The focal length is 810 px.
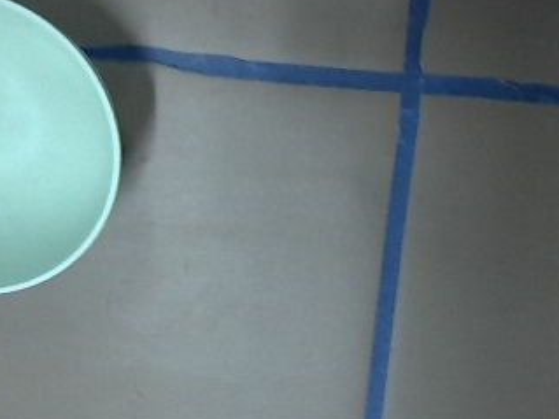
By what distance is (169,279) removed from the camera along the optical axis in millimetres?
437

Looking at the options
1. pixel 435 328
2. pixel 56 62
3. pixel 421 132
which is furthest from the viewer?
pixel 435 328

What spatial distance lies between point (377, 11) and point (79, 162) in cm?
16.2

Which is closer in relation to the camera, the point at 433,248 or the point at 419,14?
the point at 419,14

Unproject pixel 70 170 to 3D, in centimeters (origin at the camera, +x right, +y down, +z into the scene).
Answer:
(-10.1, -1.9, 39.9)

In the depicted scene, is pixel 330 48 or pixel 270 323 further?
pixel 270 323

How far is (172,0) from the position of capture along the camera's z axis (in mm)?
396

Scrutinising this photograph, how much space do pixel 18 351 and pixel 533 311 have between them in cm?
28.0

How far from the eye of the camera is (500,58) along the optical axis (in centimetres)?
39.9

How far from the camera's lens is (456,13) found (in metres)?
0.393

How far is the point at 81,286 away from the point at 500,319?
0.740 feet

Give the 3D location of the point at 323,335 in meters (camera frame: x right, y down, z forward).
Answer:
(0.024, 0.068, 0.443)

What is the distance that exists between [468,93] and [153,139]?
6.36 inches

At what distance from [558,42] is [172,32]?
0.191 meters

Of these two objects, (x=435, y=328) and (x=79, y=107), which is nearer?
(x=79, y=107)

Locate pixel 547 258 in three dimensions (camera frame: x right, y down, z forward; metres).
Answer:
(0.143, 0.026, 0.428)

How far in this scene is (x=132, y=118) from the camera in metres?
0.413

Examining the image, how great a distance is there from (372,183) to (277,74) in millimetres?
74

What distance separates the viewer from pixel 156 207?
426 mm

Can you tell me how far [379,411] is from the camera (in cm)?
45.6

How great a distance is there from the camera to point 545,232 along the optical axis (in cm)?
42.4

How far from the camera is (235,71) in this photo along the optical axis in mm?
405

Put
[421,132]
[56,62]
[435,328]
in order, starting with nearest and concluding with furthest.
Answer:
[56,62] < [421,132] < [435,328]
